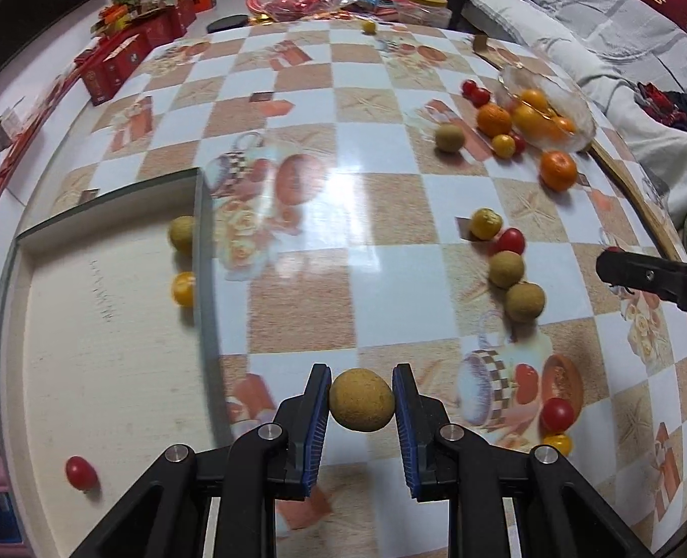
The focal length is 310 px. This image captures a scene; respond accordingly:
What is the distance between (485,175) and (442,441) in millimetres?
237

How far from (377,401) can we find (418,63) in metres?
0.393

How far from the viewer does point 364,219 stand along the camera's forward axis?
214mm

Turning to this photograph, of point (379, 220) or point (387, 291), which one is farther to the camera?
point (379, 220)

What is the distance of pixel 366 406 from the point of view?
10.0 centimetres

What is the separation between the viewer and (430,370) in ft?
0.565

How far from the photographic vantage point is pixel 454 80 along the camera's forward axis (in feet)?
1.008

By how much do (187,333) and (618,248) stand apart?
0.375 metres

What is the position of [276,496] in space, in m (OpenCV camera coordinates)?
(-0.017, 0.052, 0.061)

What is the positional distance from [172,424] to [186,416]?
12 millimetres

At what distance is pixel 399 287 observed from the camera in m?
0.194

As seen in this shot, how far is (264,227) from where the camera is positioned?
210 millimetres

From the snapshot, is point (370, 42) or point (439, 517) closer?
point (439, 517)

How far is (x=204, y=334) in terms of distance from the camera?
0.494 ft

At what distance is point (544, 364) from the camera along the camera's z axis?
173 mm

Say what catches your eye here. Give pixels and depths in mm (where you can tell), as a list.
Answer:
- pale rectangular tray (107, 352): 163 mm
- round tan fruit (361, 400): 101 mm
- yellow tomato (184, 289): 166 mm
- red tomato (82, 473)
- checkered table (308, 191): 224 mm

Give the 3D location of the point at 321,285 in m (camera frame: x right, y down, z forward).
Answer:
(-0.014, 0.004, 0.193)
